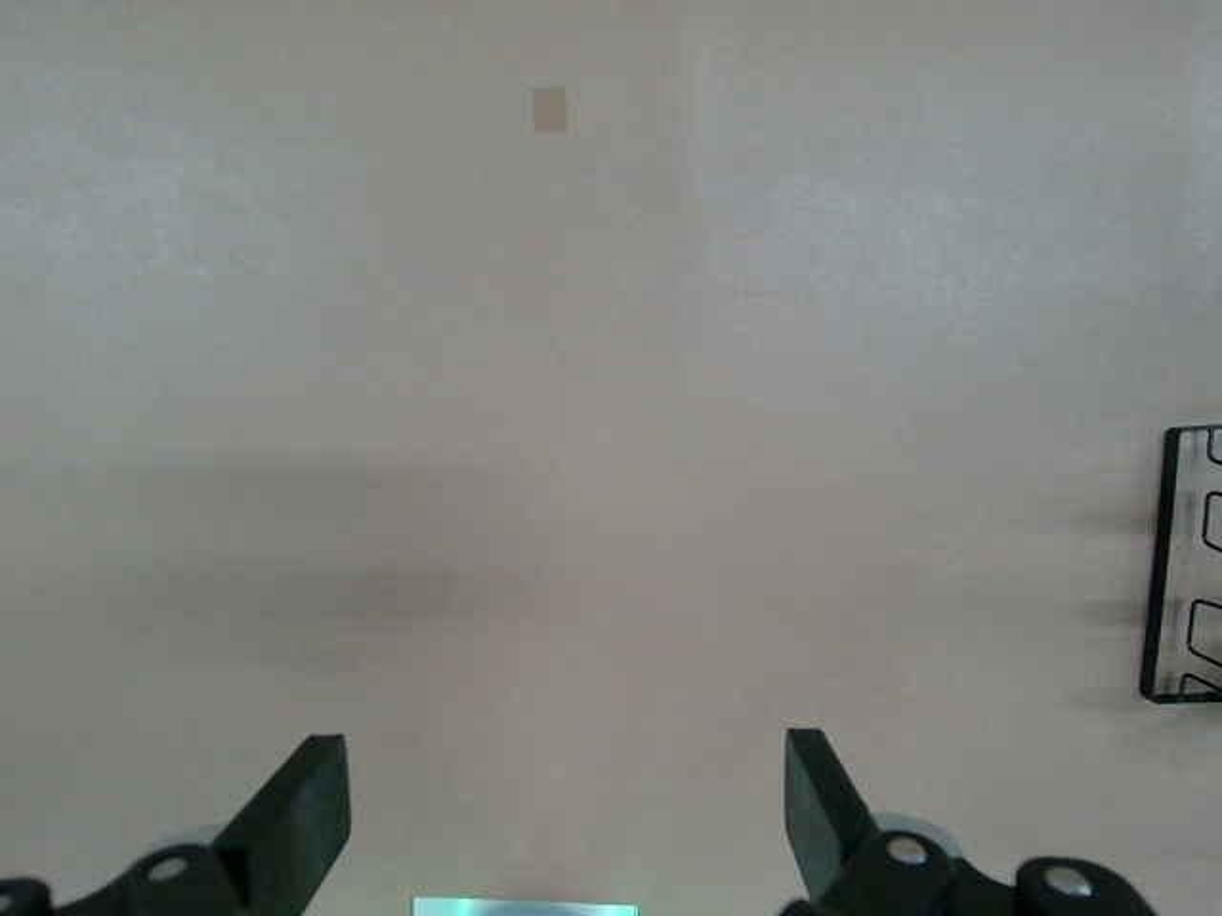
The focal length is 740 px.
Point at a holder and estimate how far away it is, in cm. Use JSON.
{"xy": [1184, 573], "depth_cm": 58.3}
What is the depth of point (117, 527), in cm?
57.1
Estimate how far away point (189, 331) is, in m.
0.544
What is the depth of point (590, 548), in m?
0.578
